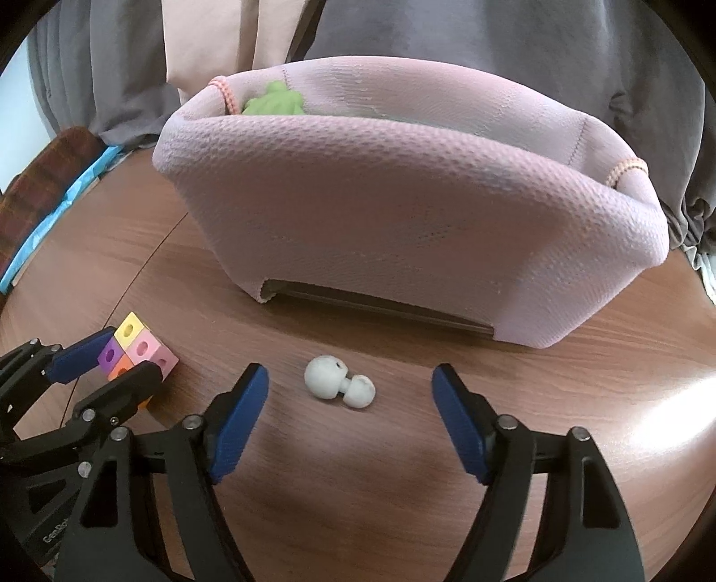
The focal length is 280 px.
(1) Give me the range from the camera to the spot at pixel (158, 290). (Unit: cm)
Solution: About 16.6 cm.
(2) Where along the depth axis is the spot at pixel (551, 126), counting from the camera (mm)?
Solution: Roughly 113 mm.
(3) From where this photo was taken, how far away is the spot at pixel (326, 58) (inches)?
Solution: 5.5 in, roughly.
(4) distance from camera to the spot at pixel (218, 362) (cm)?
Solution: Roughly 13.5 cm from the viewpoint.
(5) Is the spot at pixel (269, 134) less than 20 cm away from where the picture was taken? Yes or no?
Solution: yes
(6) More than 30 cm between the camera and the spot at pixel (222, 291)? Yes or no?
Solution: no
